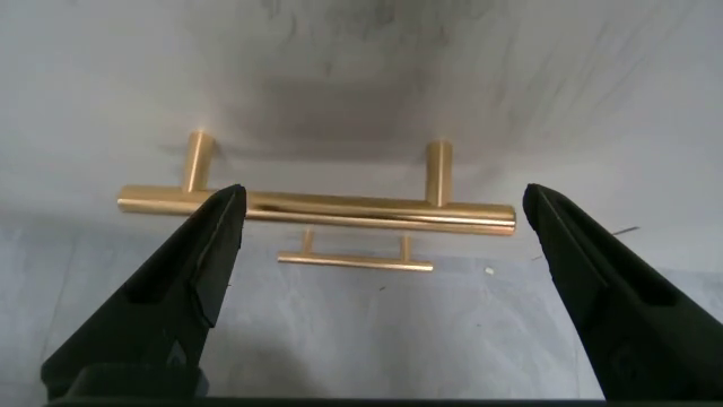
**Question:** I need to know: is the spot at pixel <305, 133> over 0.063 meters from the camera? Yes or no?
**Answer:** Yes

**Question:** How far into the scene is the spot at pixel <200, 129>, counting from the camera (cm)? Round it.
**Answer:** 16 centimeters

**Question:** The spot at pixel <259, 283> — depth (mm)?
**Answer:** 509 millimeters

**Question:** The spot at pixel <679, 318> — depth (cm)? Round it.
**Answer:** 7 centimeters

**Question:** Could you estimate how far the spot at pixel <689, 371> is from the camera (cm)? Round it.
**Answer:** 6 centimeters

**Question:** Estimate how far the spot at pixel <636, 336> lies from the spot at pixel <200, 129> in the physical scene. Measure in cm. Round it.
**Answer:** 16 centimeters

